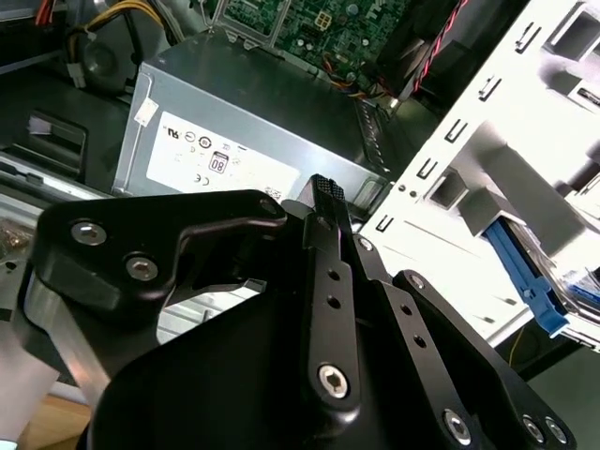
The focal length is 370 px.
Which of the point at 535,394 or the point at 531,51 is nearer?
the point at 535,394

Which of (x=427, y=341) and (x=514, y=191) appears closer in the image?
(x=427, y=341)

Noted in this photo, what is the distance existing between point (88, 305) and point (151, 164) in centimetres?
15.1

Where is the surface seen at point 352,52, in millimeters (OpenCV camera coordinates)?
(43, -137, 296)

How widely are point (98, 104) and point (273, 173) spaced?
21.1 cm

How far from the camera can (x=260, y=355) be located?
0.236ft

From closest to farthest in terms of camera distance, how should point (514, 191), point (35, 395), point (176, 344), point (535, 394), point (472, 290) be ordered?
1. point (176, 344)
2. point (535, 394)
3. point (514, 191)
4. point (35, 395)
5. point (472, 290)

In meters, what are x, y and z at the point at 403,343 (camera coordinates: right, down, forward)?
(0.023, 0.026, 0.081)

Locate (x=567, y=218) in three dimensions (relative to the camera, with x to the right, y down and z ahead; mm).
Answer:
(182, -3, 248)

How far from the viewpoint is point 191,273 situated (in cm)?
9.7

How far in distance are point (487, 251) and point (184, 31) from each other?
0.386 meters

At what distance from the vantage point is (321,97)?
0.268 m

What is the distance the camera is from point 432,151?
7.00 inches

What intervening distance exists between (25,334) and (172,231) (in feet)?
0.124

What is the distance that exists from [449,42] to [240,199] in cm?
12.3

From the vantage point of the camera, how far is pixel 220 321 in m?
0.076

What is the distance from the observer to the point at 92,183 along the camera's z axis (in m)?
0.225

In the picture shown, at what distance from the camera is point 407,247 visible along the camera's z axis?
16.86 inches

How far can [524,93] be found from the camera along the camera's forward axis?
0.319 m

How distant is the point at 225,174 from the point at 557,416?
6.86 inches

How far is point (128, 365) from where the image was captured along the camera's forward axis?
0.060 meters

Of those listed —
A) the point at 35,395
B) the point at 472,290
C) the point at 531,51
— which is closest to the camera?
the point at 531,51

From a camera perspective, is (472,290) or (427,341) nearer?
(427,341)
